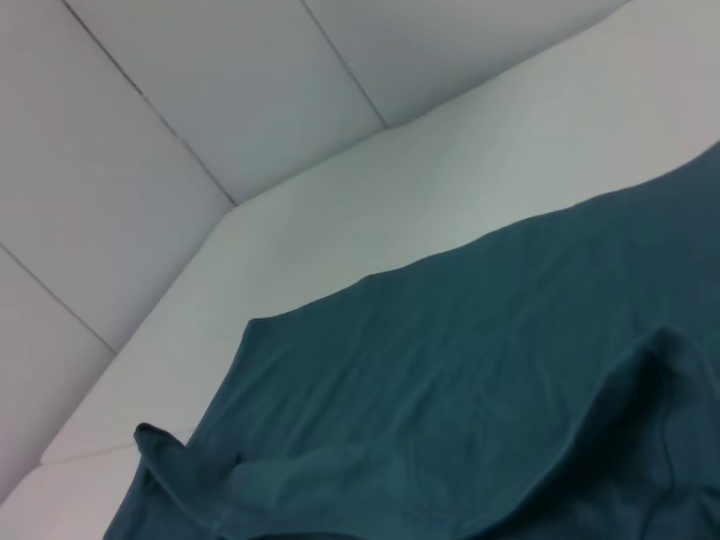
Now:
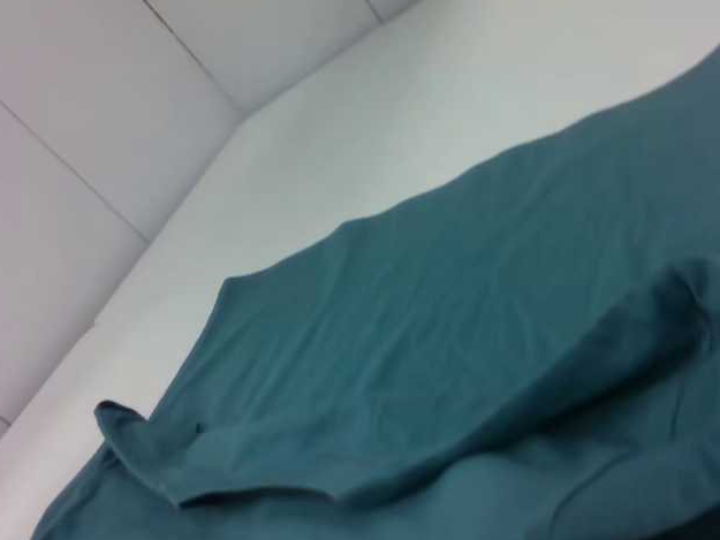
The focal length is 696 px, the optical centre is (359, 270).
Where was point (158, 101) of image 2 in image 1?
[139, 193]
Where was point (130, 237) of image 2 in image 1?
[96, 350]
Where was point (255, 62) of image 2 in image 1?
[249, 153]
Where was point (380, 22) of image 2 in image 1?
[385, 127]
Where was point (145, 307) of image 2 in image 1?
[96, 470]
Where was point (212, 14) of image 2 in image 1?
[204, 101]
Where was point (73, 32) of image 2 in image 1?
[47, 120]
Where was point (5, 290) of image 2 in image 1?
out of view
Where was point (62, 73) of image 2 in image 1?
[31, 166]
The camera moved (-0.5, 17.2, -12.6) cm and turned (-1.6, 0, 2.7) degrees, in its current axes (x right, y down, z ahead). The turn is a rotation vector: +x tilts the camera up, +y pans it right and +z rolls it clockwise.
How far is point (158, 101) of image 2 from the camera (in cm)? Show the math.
In image 1: (139, 193)
Lens distortion: small
Corrected for the turn = (139, 193) rotated by (1.6, 0, -2.7) degrees = (134, 184)
Shift in y = 184 − 101 = 83 px
Pixels from centre = 184 − 270 = -86 px
Depth = (focal length × move down − pixels from centre × move ahead) / shift = (696 × 17.2 − (-86) × (-12.6)) / 83 = (11971.2 − 1083.6) / 83 = 10887.6 / 83 = 131.2 cm
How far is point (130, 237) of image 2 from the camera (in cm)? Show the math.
In image 1: (96, 350)
Lens distortion: small
Corrected for the turn = (96, 350) rotated by (1.6, 0, -2.7) degrees = (100, 343)
Shift in y = 343 − 237 = 106 px
Pixels from centre = 343 − 270 = 73 px
Depth = (focal length × move down − pixels from centre × move ahead) / shift = (696 × 17.2 − 73 × (-12.6)) / 106 = (11971.2 − (-919.8)) / 106 = 12891 / 106 = 121.6 cm
